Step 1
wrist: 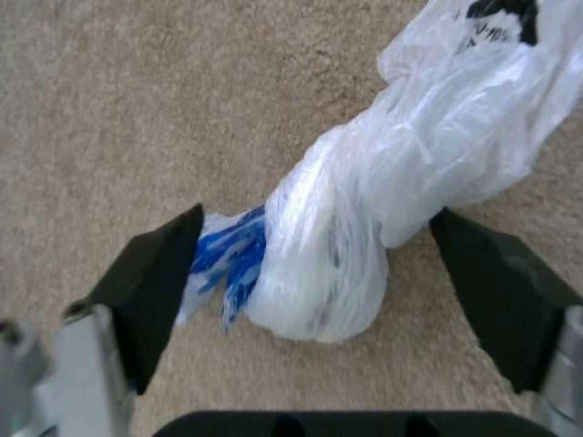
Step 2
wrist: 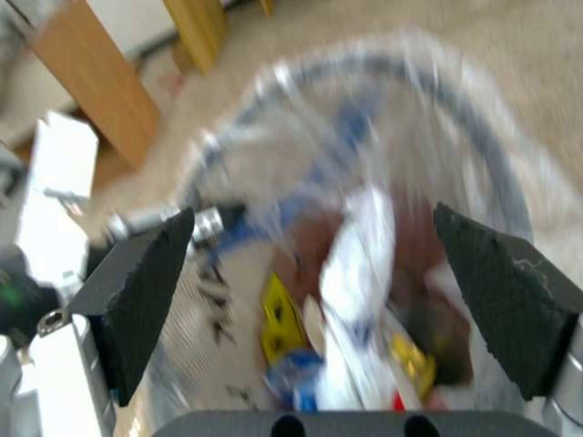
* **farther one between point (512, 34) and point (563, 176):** point (512, 34)
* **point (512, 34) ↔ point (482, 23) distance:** 0.094 meters
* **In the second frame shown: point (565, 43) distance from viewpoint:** 0.678 meters
